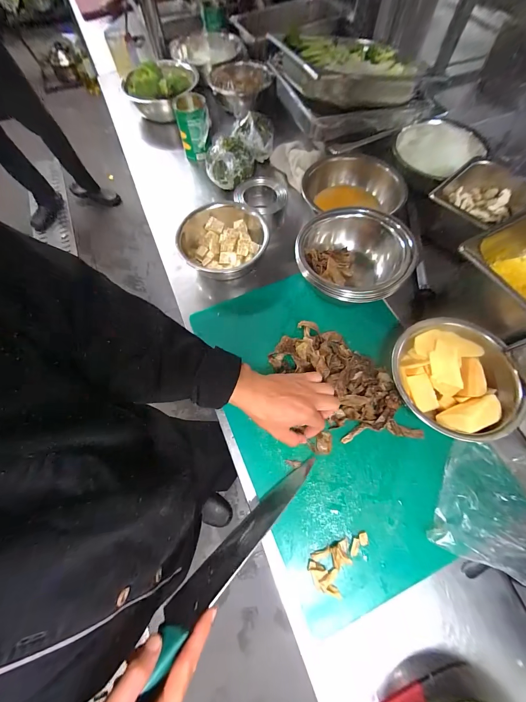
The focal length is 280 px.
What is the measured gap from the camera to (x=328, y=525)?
37.8cm

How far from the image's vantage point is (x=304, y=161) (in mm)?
652

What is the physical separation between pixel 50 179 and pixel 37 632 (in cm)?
249.4

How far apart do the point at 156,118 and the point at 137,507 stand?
3.174 ft

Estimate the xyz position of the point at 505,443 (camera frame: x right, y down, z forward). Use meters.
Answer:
(0.348, 0.133, 0.397)

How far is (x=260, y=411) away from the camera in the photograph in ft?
1.183

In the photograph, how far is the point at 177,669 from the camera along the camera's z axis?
0.254 metres

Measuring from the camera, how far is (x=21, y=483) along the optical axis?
205 mm

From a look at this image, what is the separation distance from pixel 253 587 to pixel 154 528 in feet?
3.275

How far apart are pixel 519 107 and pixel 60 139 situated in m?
2.261

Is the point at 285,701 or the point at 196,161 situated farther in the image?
the point at 285,701

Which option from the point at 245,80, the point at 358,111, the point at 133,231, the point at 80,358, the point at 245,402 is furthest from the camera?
the point at 133,231

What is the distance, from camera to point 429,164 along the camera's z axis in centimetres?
70.0

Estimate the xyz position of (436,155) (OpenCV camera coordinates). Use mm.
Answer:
(428, -485, 684)

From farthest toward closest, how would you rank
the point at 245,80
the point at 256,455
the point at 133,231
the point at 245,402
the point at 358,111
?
the point at 133,231, the point at 245,80, the point at 358,111, the point at 256,455, the point at 245,402

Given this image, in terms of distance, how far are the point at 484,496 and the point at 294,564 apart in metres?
0.266

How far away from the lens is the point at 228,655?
37.40 inches

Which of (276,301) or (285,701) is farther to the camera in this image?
(285,701)

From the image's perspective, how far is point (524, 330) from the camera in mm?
420

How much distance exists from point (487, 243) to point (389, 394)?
14.76 inches

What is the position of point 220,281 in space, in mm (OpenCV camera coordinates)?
(-88, -144, 571)

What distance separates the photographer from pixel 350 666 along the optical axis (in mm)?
335

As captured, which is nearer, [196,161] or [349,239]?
[349,239]
